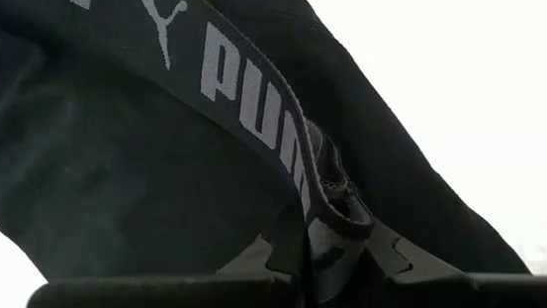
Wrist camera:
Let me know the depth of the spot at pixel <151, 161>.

144 mm.

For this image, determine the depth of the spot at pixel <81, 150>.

155 mm.

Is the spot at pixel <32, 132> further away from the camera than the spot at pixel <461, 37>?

Yes.

